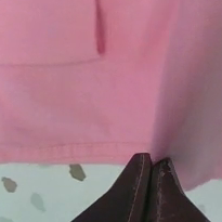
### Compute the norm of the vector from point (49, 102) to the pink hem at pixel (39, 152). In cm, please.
3.3

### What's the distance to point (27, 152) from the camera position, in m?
0.254

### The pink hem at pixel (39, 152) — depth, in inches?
10.0

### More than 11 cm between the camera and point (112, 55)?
yes

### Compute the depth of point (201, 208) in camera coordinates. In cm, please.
24.5

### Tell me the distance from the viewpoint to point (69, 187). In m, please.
0.260

